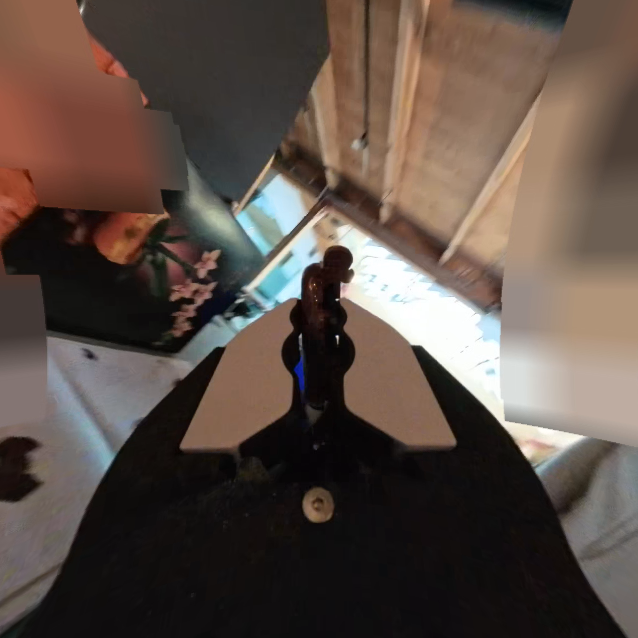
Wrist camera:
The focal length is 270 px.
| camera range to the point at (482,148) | 9.0 ft |
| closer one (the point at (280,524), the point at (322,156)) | the point at (280,524) |
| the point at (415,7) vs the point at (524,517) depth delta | 6.6 ft |
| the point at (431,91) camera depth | 8.8 ft |
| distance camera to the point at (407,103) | 9.3 ft |
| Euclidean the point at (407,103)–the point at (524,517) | 12.3 ft |
